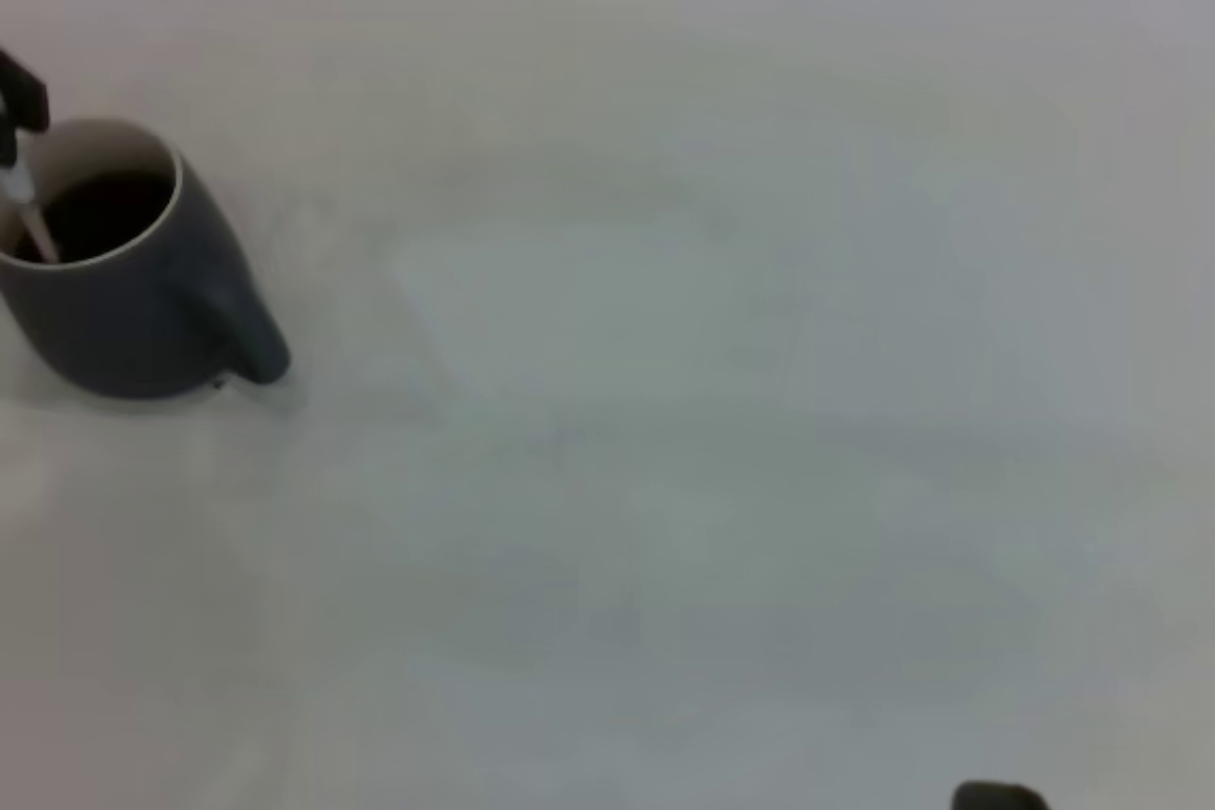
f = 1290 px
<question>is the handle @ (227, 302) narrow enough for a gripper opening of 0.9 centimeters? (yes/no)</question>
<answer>no</answer>
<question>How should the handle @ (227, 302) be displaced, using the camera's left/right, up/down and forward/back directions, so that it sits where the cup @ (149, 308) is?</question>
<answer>2.3 centimeters left, then 0.6 centimeters down, then 1.8 centimeters back</answer>
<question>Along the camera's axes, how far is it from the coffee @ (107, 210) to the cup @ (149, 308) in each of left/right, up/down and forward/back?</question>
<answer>3.3 centimeters right, then 4.6 centimeters down, then 4.0 centimeters back</answer>
